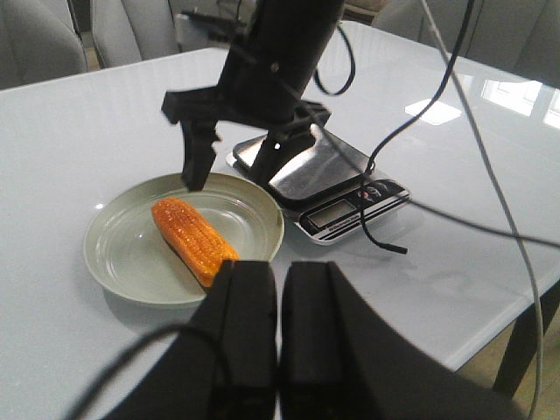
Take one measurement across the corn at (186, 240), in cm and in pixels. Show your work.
Actual size: about 4.0 cm
Endpoints: (175, 251), (207, 221)
Size in pixels = sqrt((207 - 175)^2 + (251 - 221)^2) = 44 px
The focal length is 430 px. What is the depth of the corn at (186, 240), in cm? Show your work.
Depth = focal length * actual size / size in pixels = 430 * 4.0 / 44 = 39.1 cm
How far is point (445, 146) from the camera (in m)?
0.626
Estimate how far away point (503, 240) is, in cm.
46.7
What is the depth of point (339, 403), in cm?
7.8
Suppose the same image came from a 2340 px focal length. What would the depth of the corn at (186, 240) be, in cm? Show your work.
Depth = focal length * actual size / size in pixels = 2340 * 4.0 / 44 = 212.7 cm
